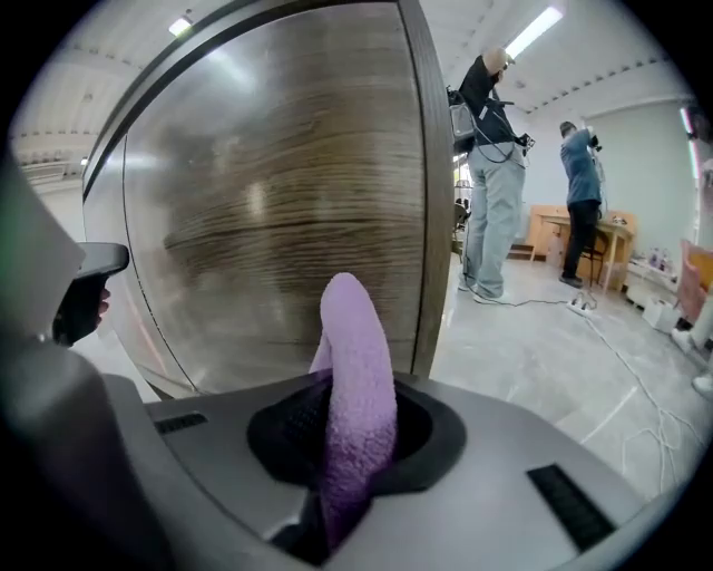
What is the distance between point (460, 370) and point (491, 349), measured point to point?
A. 20 cm
B. 9 cm
A
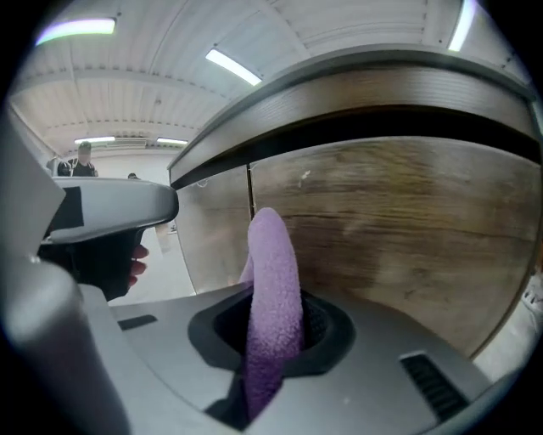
What is the distance between point (357, 235) and point (330, 195), measured point to point?
A. 4 cm
B. 3 cm
A
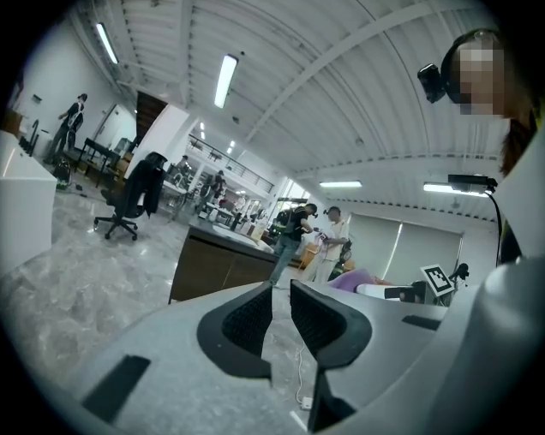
What is the distance between point (165, 261) and point (327, 163), measured point to point?
A. 791 cm
B. 170 cm
C. 367 cm
C
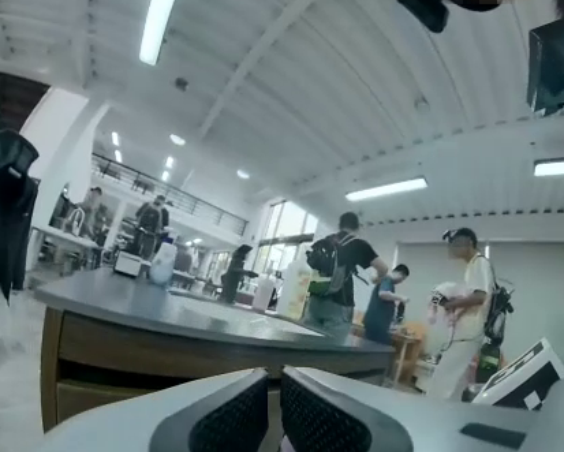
What is the distance between point (146, 276) and point (377, 389), measured point to point?
A. 23 cm
B. 32 cm
C. 46 cm
D. 64 cm
D
